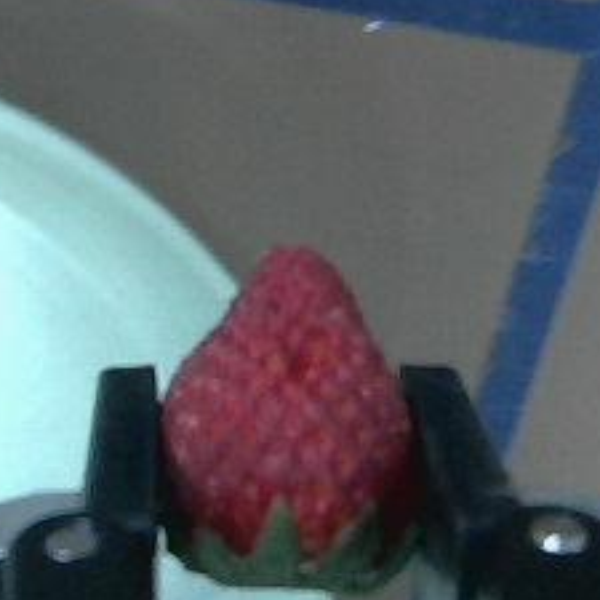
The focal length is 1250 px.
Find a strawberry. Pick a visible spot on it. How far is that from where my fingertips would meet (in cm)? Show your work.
Where the fingertips would meet: at (281, 442), depth ≈ 15.9 cm
Strawberry: at (292, 470), depth ≈ 13.3 cm
Forward = object depth - fingertip depth = 13.3 - 15.9 = -2.6 cm
Right of the fingertips ≈ -0.1 cm
Down from the fingertips ≈ -0.3 cm
Straight-line distance = √(forward² + right² + down²) = √((-2.6)² + (-0.1)² + (-0.3)²) = 2.6 cm
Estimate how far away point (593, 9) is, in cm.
20.5
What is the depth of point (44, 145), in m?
0.19
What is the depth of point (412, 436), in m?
0.14
